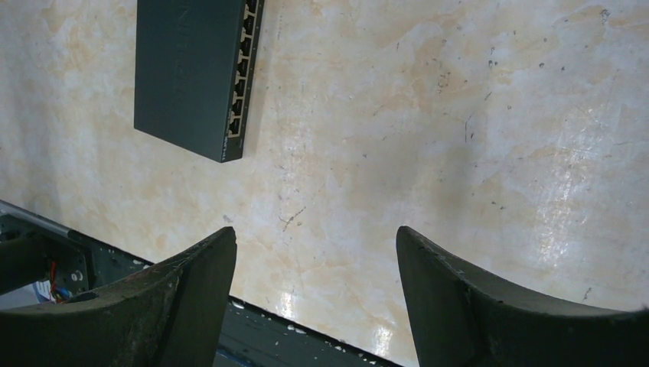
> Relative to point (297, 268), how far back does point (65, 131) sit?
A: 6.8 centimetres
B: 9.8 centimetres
B
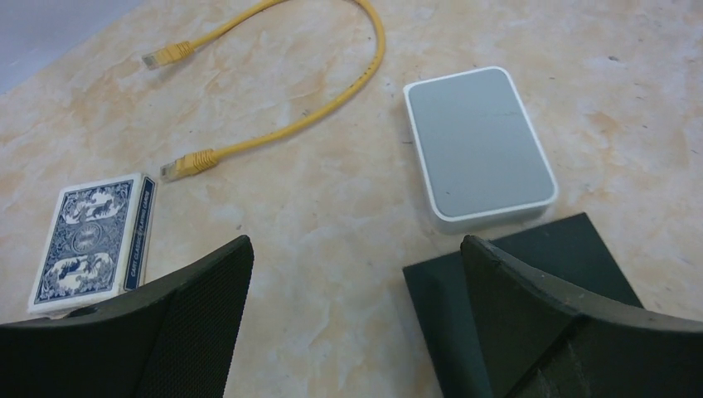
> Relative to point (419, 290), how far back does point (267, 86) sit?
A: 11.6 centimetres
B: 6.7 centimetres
A
